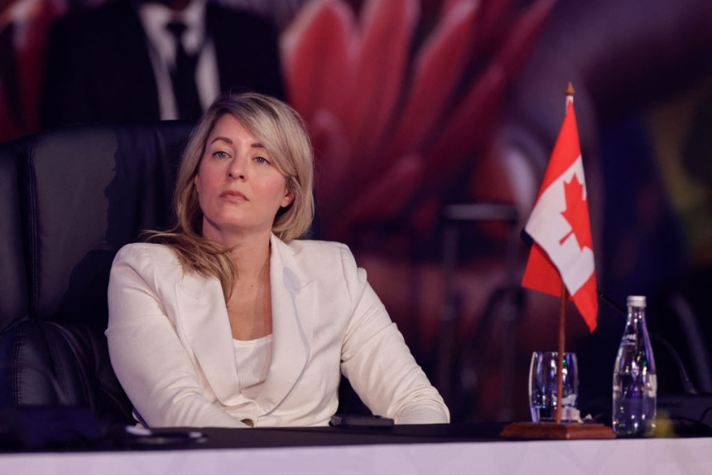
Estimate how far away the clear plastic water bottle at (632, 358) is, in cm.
617.0
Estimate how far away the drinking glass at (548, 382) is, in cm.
619.8
